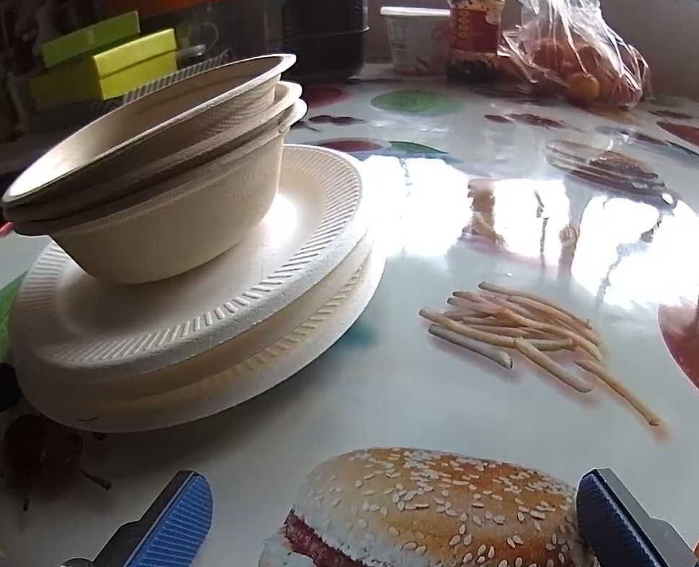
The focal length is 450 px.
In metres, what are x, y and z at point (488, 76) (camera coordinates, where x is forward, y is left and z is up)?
(0.469, -0.156, 0.252)

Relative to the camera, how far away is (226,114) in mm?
123

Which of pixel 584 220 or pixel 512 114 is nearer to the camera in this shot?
pixel 584 220

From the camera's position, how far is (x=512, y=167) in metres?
0.271

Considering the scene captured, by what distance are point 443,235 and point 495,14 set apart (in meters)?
0.379

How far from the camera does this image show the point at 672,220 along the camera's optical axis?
219 mm

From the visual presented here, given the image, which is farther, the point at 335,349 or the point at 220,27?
the point at 220,27

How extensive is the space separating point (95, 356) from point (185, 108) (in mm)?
140

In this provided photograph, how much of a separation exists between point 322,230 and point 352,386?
0.059m

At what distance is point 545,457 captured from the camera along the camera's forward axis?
11.2cm

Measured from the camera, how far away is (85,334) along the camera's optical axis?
0.480 feet

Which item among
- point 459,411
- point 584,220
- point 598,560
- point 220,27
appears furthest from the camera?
point 220,27

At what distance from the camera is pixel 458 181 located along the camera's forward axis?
255 mm

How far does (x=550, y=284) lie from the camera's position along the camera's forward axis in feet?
0.572

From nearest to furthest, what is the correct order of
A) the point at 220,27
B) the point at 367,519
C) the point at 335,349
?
the point at 367,519
the point at 335,349
the point at 220,27

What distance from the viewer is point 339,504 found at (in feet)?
0.354

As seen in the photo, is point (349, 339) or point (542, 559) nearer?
point (542, 559)

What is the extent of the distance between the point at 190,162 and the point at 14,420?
12.7 centimetres

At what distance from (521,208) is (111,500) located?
9.00 inches

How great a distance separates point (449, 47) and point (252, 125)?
442mm

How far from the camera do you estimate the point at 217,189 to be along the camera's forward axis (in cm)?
13.8

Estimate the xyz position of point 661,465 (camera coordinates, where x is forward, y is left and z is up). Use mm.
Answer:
(103, -96, -53)

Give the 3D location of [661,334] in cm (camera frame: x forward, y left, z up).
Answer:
(14.7, -12.6, -1.7)
